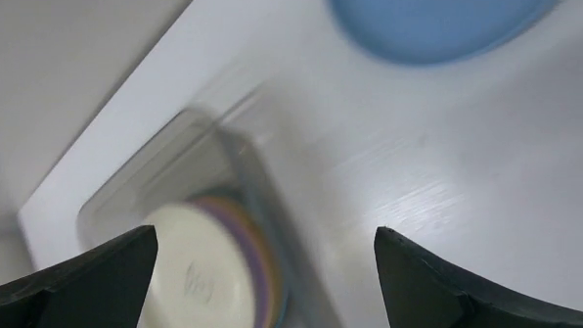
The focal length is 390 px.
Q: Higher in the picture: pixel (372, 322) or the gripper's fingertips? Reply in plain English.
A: In the picture, the gripper's fingertips appear higher than pixel (372, 322).
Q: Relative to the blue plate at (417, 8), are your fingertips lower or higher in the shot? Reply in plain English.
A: In the shot, the fingertips appear lower than the blue plate at (417, 8).
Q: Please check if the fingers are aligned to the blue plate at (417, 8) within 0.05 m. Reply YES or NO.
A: NO.
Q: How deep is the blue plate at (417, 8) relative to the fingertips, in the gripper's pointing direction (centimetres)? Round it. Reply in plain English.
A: To be level with the blue plate at (417, 8), the gripper must still advance 25 cm.
